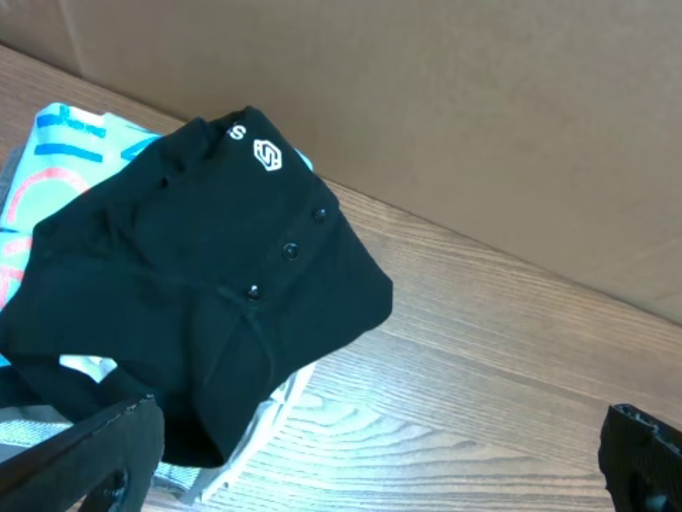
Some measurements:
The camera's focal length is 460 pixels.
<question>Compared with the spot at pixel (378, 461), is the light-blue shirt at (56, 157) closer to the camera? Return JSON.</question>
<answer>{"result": true}</answer>
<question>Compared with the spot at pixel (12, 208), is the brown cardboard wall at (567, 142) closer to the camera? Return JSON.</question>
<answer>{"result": false}</answer>
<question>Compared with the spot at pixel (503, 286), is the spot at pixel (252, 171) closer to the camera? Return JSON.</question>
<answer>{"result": true}</answer>
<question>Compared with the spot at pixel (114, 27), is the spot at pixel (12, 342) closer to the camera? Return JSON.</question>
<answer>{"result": true}</answer>
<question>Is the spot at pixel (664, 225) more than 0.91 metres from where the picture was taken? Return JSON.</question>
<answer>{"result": false}</answer>
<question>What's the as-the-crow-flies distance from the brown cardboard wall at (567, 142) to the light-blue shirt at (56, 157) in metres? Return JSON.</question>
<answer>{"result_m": 0.419}</answer>
